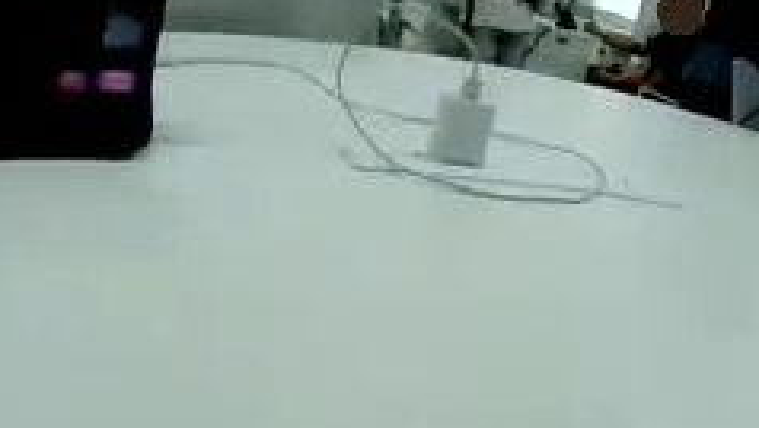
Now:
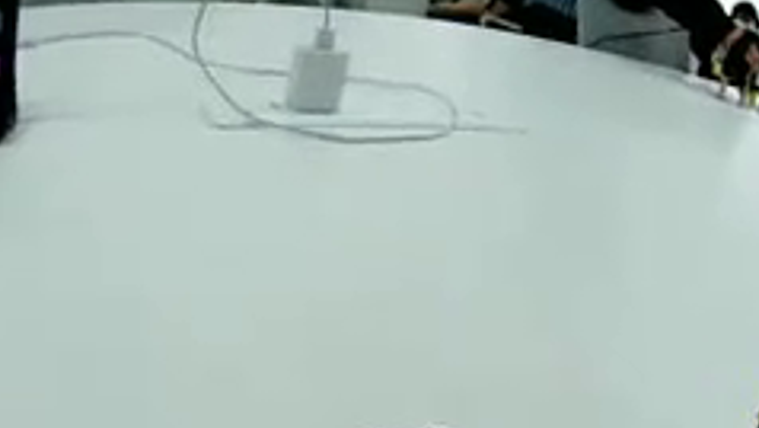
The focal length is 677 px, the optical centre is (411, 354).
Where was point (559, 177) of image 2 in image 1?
[702, 255]
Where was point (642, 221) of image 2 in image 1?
out of view
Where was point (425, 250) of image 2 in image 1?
[553, 318]
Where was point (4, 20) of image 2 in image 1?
[145, 36]
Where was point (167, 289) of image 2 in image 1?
[273, 326]
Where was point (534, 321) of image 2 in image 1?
[658, 405]
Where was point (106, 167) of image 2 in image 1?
[234, 196]
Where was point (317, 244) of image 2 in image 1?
[440, 299]
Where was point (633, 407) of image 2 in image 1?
out of view
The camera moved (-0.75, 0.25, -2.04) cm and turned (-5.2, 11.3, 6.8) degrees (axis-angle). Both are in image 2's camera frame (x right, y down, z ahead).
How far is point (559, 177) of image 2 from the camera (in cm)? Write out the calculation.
In image 1: (702, 255)
Lens distortion: too large to triangulate
Depth by eye ≈ 52.9 cm
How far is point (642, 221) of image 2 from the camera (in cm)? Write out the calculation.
In image 1: out of view, so can't triangulate
Depth by eye ≈ 49.1 cm
